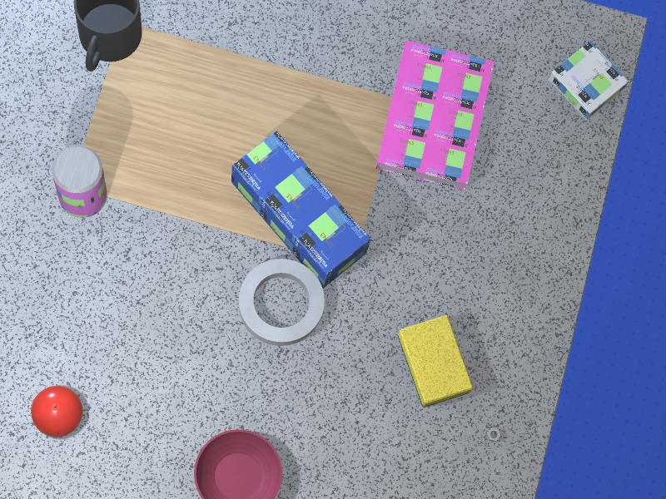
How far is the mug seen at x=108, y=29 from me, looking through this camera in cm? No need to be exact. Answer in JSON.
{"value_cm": 256}

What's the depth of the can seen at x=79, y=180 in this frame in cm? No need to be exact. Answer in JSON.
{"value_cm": 238}

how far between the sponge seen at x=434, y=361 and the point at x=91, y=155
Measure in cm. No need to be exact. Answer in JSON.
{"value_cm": 53}

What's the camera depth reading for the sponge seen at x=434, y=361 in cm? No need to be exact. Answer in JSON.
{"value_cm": 244}

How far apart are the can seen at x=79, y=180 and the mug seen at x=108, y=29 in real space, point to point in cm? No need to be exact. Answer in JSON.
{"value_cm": 29}

